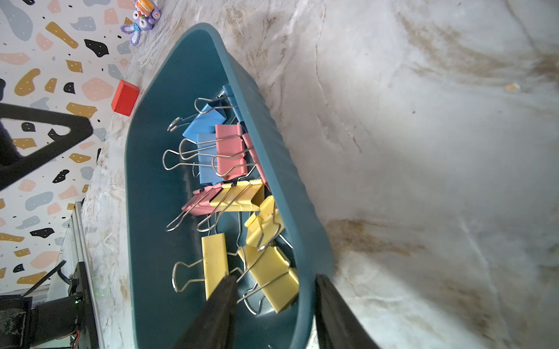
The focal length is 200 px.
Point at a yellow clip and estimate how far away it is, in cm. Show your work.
Position in the image: (270, 267)
Endpoints: (257, 282), (288, 261)
Span in pixels = √((288 − 257)² + (282 − 261)²) = 37 px
True span ≈ 2.7 cm
Distance from the camera = focal length × true span / span in pixels = 200 × 2.7 / 37 = 14.6 cm
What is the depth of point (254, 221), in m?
0.155
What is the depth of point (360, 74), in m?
0.146
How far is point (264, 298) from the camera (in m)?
0.157
